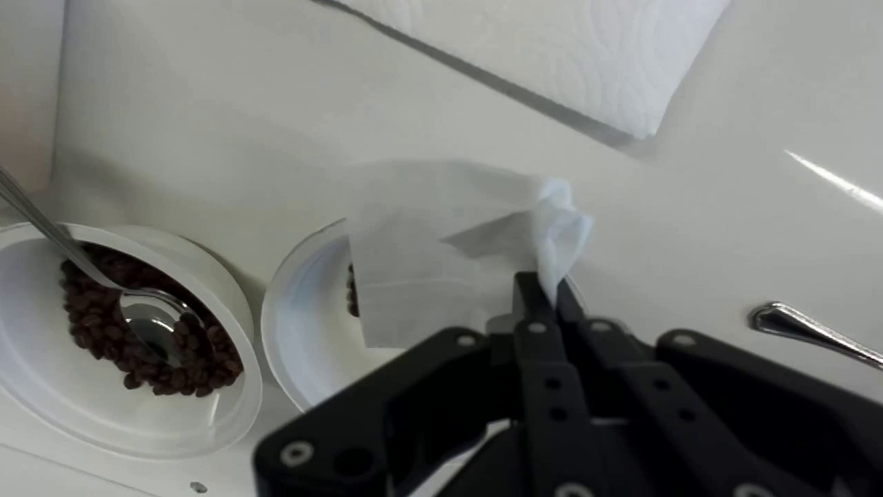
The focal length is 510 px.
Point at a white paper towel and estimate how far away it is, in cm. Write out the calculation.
Pixel: (458, 223)
Edges: (352, 260), (589, 229)
Apparent span = √((589 - 352)² + (260 - 229)²) = 239 px
True span ≈ 8.4 cm
Depth = focal length × true span / apparent span = 510 × 8.4 / 239 = 17.9 cm
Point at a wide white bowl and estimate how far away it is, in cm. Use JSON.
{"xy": [65, 385], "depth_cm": 30.5}
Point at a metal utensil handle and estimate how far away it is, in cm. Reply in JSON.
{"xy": [14, 194], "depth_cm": 20.5}
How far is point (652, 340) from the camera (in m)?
0.290
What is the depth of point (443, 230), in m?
0.178
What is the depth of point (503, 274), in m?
0.178
